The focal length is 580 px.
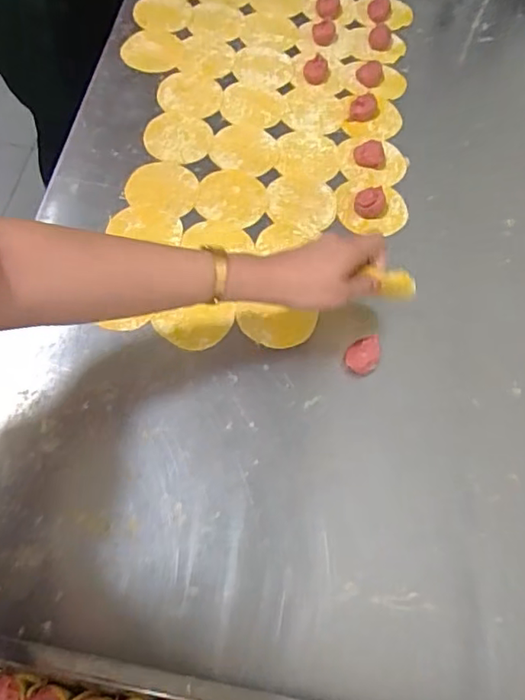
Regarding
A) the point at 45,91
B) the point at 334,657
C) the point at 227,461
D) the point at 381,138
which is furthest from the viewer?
the point at 45,91

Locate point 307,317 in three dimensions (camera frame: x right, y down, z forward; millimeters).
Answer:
(45, -36, 595)

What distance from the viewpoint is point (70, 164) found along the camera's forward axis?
0.645 meters

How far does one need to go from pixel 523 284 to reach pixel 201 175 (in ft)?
1.259

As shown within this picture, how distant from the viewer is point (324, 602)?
19.51 inches

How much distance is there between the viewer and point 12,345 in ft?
1.795

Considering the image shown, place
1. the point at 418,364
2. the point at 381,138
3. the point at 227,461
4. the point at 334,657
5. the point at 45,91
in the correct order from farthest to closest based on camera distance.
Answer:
1. the point at 45,91
2. the point at 381,138
3. the point at 418,364
4. the point at 227,461
5. the point at 334,657

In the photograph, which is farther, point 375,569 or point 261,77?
point 261,77

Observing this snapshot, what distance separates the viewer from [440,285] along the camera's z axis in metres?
0.635

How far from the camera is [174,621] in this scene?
472 millimetres

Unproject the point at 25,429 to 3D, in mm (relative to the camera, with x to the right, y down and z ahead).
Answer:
(-216, 70, 518)

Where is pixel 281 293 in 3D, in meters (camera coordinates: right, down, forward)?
(0.015, -0.049, 0.480)

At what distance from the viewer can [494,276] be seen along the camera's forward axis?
25.82 inches

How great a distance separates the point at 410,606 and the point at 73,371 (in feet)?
1.173

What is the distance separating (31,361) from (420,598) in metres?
0.402

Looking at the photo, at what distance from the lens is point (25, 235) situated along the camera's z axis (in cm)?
36.8

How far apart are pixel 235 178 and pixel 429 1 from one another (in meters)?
0.482

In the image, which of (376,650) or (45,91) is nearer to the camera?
(376,650)

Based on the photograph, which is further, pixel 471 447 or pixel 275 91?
pixel 275 91

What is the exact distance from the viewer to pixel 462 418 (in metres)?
0.583

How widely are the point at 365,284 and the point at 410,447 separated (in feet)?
0.536

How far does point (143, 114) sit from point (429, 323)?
42.6cm

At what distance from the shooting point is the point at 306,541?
0.515 metres
